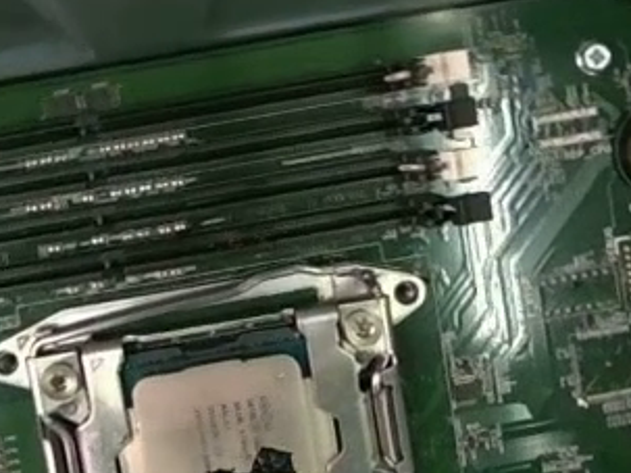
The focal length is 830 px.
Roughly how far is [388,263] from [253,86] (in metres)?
0.05

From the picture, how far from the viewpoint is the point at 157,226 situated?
18.8 cm

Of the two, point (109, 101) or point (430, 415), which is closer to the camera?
point (109, 101)

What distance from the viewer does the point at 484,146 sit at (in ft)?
0.66

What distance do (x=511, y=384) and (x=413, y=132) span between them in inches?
2.60

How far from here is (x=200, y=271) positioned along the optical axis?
19.0 cm

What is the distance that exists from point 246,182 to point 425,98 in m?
0.04

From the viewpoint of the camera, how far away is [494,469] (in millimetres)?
211

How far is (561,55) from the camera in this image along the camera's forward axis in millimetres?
202

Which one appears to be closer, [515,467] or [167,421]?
[167,421]

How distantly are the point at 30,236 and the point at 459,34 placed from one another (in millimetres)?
110

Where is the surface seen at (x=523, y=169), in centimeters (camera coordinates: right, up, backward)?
(4.8, 1.6, -20.3)

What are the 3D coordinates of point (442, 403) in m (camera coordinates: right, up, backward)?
(0.030, -0.039, -0.206)

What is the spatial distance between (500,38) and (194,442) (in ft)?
0.39

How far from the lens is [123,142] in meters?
0.18

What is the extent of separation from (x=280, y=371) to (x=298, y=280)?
0.069 ft

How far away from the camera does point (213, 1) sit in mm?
135

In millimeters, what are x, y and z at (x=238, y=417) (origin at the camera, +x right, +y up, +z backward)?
(-18, -41, -189)

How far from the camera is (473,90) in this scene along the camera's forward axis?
7.83 inches

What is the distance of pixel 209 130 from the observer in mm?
187
